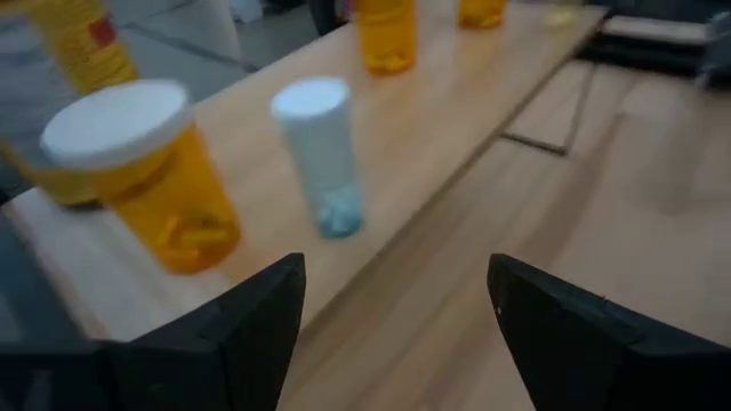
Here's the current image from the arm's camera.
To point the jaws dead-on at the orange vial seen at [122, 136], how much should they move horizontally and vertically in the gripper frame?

Left by 84 mm, up by 38 mm

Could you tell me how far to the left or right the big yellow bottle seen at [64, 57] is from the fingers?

Left by 132 mm

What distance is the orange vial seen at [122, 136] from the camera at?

110 mm

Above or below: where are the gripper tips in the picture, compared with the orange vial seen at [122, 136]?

Below

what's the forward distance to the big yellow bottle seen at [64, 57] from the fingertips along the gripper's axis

62 mm

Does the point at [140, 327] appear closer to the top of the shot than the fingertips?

No

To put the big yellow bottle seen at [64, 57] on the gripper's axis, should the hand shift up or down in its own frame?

Up

